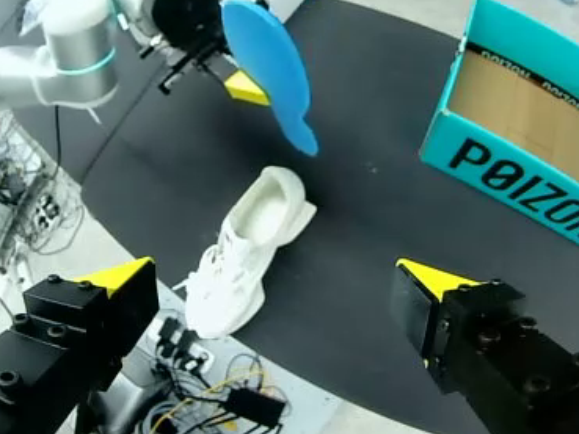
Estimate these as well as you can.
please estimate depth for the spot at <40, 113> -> ~0.715 meters
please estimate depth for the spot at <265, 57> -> ~0.211 meters
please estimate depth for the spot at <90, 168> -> ~0.636 meters
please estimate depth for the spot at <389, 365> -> ~0.469 meters
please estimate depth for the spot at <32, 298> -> ~0.070 meters
